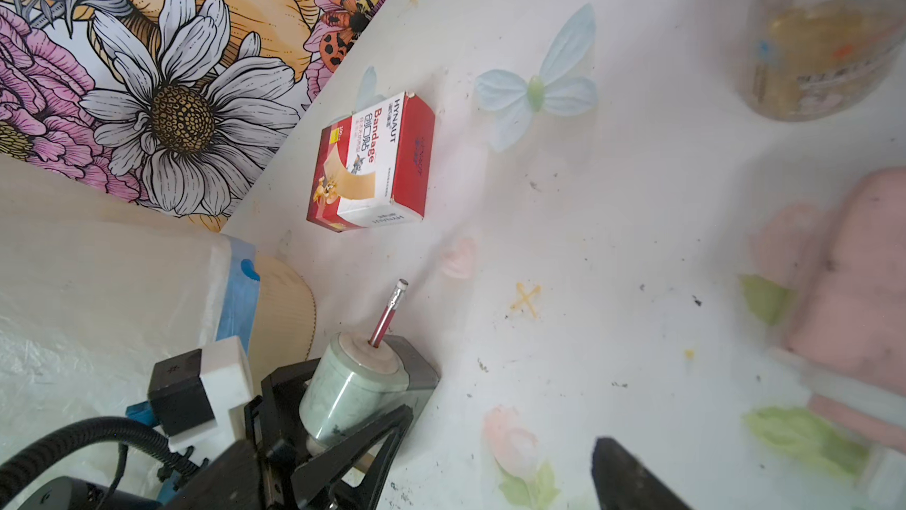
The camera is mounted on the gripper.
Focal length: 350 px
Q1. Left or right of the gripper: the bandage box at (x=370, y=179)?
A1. left

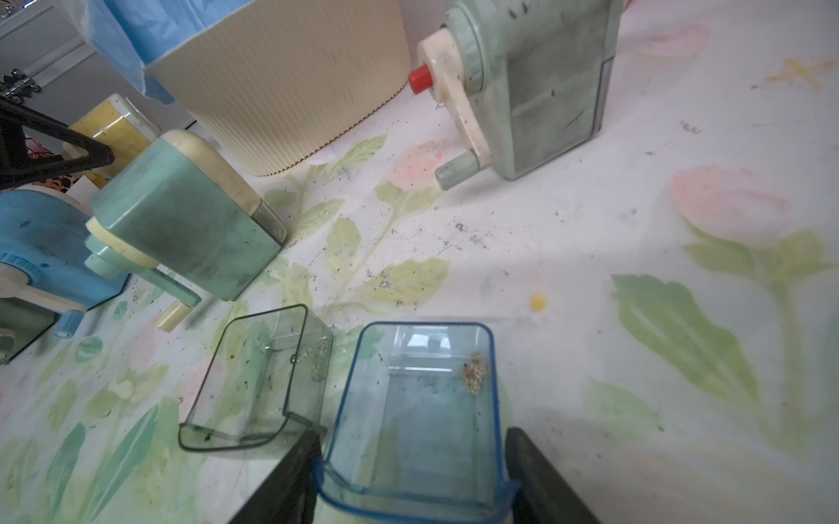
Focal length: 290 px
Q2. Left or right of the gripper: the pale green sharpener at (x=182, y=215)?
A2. left

